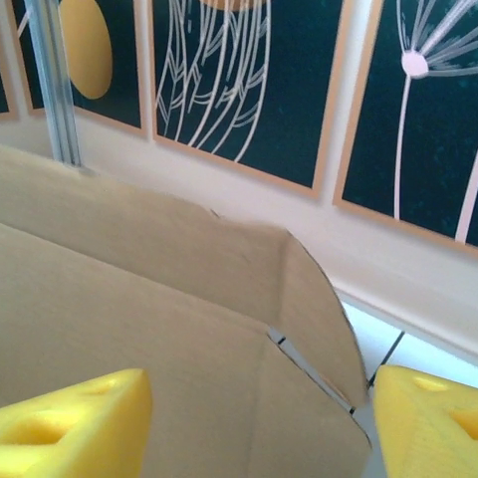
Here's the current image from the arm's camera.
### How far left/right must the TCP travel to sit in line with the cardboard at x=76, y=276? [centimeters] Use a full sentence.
The side offset from the fingertips to the cardboard at x=76, y=276 works out to 8.1 cm left.

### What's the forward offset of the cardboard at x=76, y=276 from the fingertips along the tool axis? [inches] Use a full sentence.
Moving straight along its axis, the tool tip reaches the level of the cardboard at x=76, y=276 after 3.2 in.

